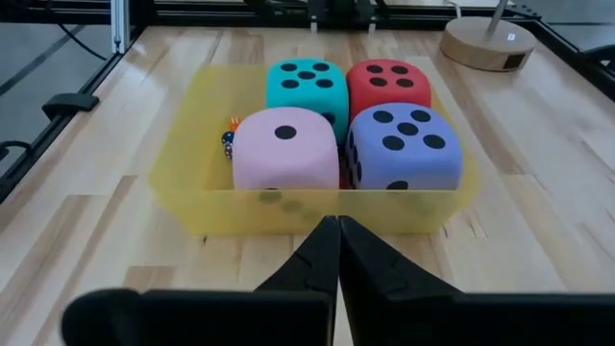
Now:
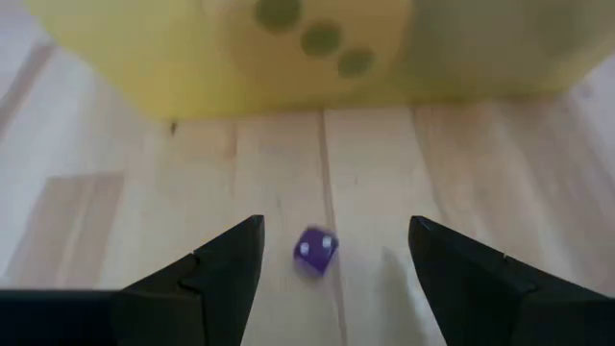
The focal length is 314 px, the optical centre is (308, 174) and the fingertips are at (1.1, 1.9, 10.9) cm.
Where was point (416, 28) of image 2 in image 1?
[340, 205]
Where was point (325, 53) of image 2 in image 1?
[294, 212]
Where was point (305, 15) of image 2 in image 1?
[283, 199]
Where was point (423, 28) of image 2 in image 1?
[344, 205]
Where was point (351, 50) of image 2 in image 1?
[307, 211]
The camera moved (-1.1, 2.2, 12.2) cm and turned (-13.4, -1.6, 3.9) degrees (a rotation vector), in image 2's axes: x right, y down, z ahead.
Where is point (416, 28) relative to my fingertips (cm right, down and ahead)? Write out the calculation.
Match in image 1: (340, 205)
Lens distortion: small
With the camera's turn undone = (340, 205) rotated by (13.4, 1.6, -3.9) degrees = (349, 129)
Disparity in y = 129 - 28 = 101 px
Pixels from centre = 129 - 174 = -45 px
Depth = (focal length × move down - pixels from centre × move ahead) / disparity = (314 × 2.2 - (-45) × 12.2) / 101 = (690.8 - (-549)) / 101 = 1239.8 / 101 = 12.3 cm
Right of the camera = (x - centre x) × depth / focal length = (416 - 308) × 12.3 / 314 = 4.2 cm
Down from the camera = (y - centre y) × depth / focal length = (28 - 174) × 12.3 / 314 = -5.7 cm
From the fingertips = (right, down, depth) - fingertips = (4.2, -5.7, 12.3) - (1.1, 1.9, 10.9) = (3.1, -7.6, 1.4) cm
Between the fingers? no
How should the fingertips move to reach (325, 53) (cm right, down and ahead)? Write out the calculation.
Match in image 1: (294, 212)
Lens distortion: small
With the camera's turn undone = (294, 212) rotated by (13.4, 1.6, -3.9) degrees = (303, 139)
Disparity in y = 139 - 53 = 86 px
Pixels from centre = 139 - 174 = -35 px
Depth = (focal length × move down - pixels from centre × move ahead) / disparity = (314 × 2.2 - (-35) × 12.2) / 86 = (690.8 - (-427)) / 86 = 1117.8 / 86 = 13.0 cm
Right of the camera = (x - centre x) × depth / focal length = (325 - 308) × 13.0 / 314 = 0.7 cm
Down from the camera = (y - centre y) × depth / focal length = (53 - 174) × 13.0 / 314 = -5.0 cm
From the fingertips = (right, down, depth) - fingertips = (0.7, -5.0, 13.0) - (1.1, 1.9, 10.9) = (-0.4, -6.9, 2.1) cm
Between the fingers? no
